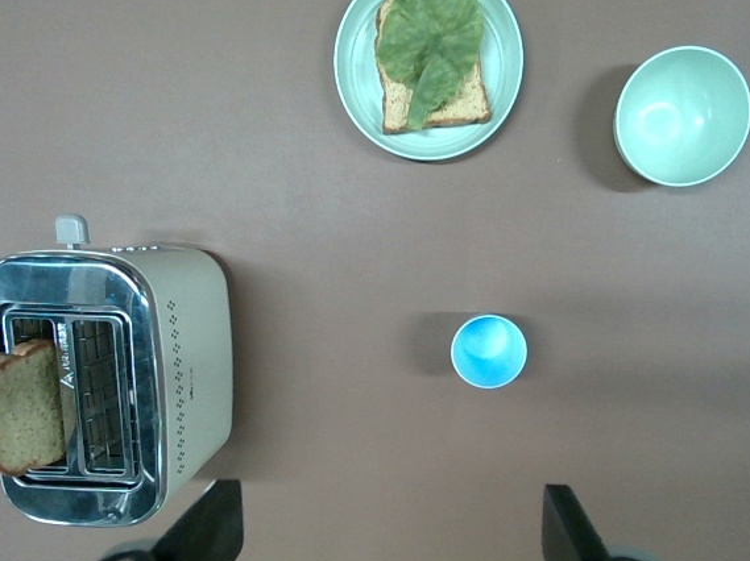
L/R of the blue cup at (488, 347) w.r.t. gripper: right
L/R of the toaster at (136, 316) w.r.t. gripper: left
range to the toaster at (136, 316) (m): 0.43
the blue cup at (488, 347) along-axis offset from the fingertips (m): 0.43
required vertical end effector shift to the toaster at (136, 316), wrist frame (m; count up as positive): 0.04
